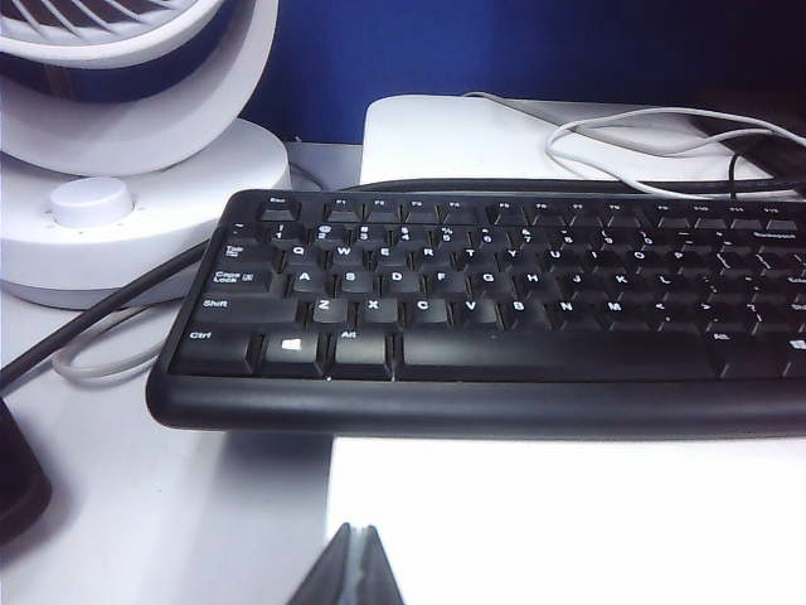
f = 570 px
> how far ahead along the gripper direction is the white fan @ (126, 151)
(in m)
about 0.268m
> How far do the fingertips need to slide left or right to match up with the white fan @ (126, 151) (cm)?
left: 16.0cm
